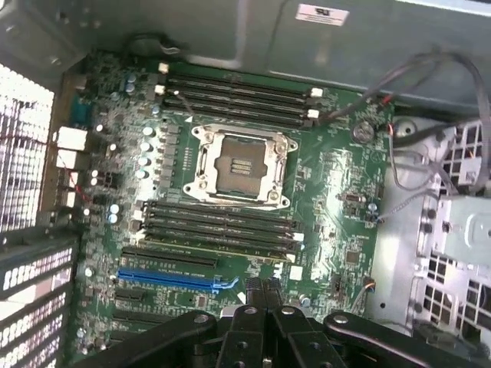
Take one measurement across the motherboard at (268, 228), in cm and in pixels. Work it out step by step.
Real size ~ 28.9 cm
Edge pixels: (79, 206), (374, 241)
Apparent size = sqrt((374 - 79)**2 + (241 - 206)**2) = 297 px
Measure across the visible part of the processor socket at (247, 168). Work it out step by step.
Real size ~ 8.4 cm
Edge pixels: (197, 161), (284, 174)
Apparent size = sqrt((284 - 197)**2 + (174 - 161)**2) = 88 px
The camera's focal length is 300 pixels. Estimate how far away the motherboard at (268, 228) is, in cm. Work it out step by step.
Depth = focal length * real size / apparent size = 300 * 28.9 / 297 = 29.2 cm
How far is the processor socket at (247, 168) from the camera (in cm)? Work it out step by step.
Depth = focal length * real size / apparent size = 300 * 8.4 / 88 = 28.6 cm
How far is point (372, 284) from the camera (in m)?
0.29
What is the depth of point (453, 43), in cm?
19.9
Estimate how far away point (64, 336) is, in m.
0.28
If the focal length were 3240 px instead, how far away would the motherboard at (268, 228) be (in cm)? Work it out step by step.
Depth = focal length * real size / apparent size = 3240 * 28.9 / 297 = 315.3 cm
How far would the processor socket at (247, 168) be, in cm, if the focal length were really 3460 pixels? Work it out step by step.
Depth = focal length * real size / apparent size = 3460 * 8.4 / 88 = 330.3 cm
